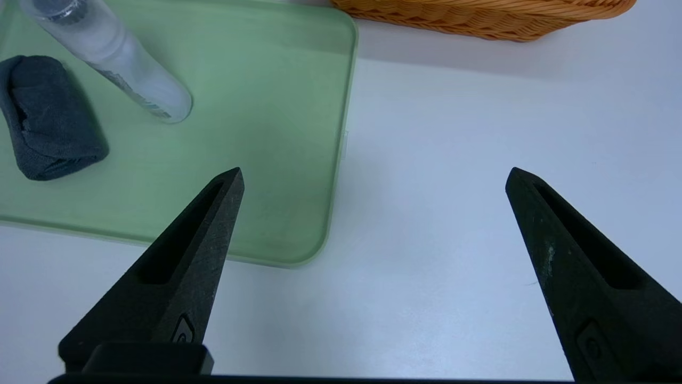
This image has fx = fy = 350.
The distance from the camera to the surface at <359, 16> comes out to 14.5 inches.
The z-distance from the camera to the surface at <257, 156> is 13.4 inches.
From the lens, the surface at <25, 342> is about 12.2 inches away.
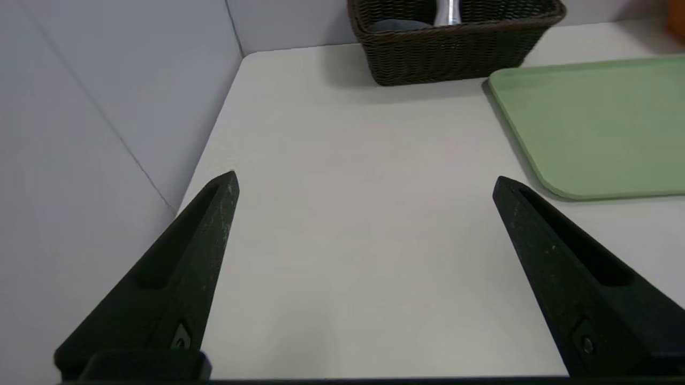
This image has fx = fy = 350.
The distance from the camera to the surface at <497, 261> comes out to 13.2 inches.
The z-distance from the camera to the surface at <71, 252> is 11.4 inches.
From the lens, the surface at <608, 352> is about 2.8 inches away.
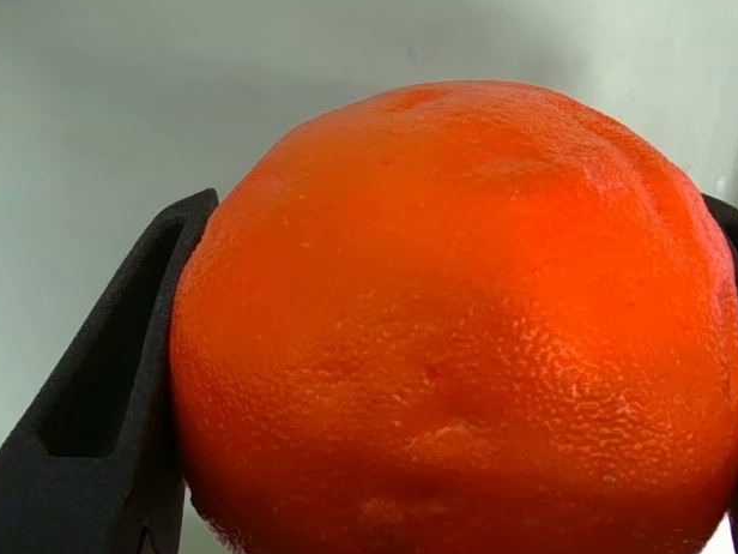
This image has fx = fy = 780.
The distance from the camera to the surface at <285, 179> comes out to 3.4 inches.
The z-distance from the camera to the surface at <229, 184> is 6.7 inches.
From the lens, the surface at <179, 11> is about 6.3 inches away.
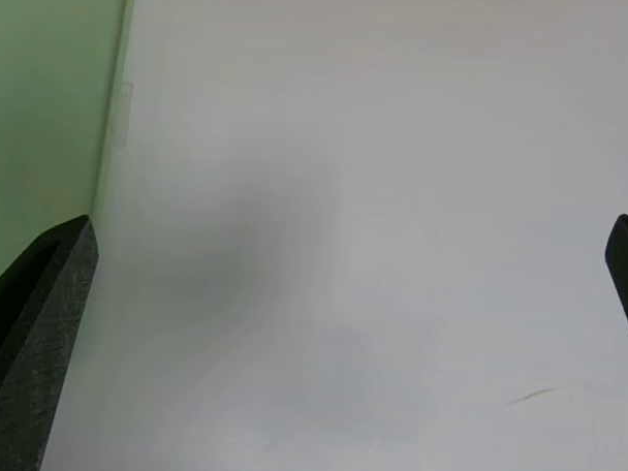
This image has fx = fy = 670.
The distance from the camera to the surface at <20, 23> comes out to 11.8 inches.
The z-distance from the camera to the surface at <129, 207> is 11.4 inches.
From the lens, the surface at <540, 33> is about 13.5 inches away.
